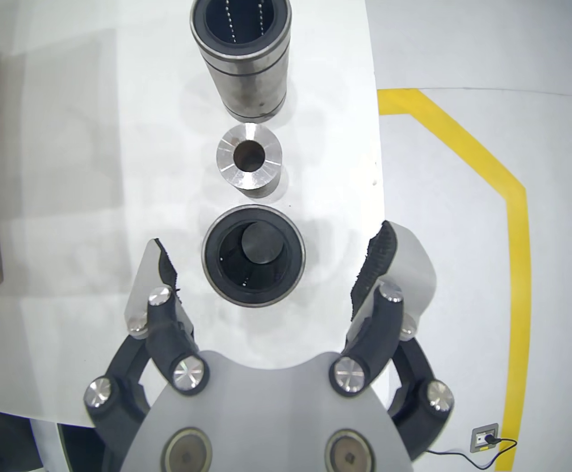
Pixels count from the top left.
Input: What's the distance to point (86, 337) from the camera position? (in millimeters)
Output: 179 millimeters.
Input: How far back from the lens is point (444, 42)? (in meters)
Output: 0.742 meters.
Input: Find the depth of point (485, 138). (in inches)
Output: 28.9 inches.
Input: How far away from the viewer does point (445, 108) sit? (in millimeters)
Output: 743 millimeters.
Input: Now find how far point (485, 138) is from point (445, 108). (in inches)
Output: 7.6 inches.
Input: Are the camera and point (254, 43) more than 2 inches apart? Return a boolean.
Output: True
